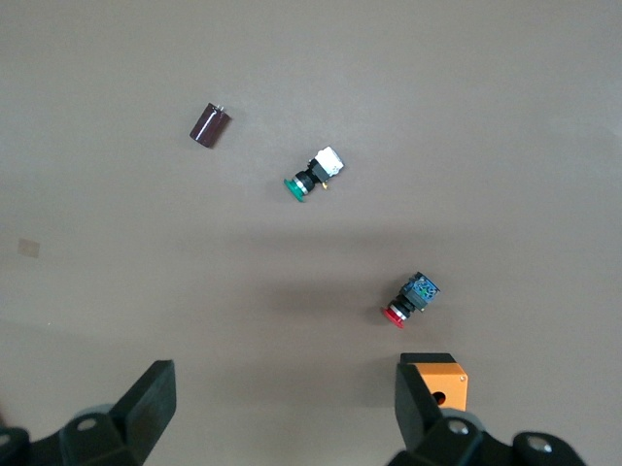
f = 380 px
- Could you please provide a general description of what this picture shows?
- The picture shows a few small components, including two push-button switches and a dark cylinder, lying on a plain greyish surface, with dark gripper fingers and an orange block at the lower edge.
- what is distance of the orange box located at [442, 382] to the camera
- 50.7 centimeters
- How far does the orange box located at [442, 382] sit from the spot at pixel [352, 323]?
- 14.5 centimeters
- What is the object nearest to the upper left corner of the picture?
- A dark brown cylindrical component.
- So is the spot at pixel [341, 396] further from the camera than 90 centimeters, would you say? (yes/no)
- No
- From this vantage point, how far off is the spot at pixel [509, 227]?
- 53.0 centimeters
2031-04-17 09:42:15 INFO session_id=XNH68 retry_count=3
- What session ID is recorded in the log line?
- The recorded session ID is XNH68.
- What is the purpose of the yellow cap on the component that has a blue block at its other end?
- The cap on that component is red, not yellow.
